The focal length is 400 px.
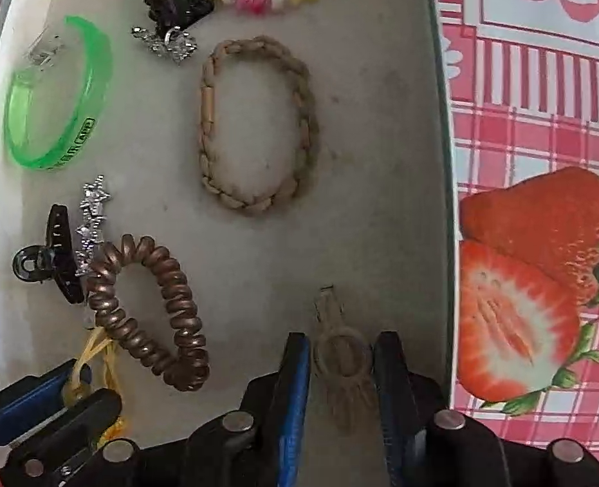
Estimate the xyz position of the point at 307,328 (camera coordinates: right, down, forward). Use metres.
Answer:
(0.003, 0.029, 0.131)

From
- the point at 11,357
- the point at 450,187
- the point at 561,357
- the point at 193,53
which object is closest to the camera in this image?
the point at 450,187

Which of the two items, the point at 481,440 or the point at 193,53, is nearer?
the point at 481,440

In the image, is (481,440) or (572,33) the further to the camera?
(572,33)

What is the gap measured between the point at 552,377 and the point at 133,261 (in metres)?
0.158

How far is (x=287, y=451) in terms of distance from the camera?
0.248ft

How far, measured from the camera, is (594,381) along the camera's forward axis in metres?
0.108

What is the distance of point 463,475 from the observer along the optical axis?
0.059m

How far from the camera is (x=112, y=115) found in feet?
0.493

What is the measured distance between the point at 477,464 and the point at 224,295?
0.101 m

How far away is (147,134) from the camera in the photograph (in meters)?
0.145

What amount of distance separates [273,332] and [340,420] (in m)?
0.040

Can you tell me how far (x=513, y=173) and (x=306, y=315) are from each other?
83 millimetres

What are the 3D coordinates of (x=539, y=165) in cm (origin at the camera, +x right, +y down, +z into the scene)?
(7.7, -2.6, 11.0)

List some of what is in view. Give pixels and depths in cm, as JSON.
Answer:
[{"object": "beige hair clip", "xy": [342, 361], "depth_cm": 12.7}]

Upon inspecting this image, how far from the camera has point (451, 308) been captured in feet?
0.288

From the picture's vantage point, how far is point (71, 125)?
144 millimetres

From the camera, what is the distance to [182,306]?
5.18 inches
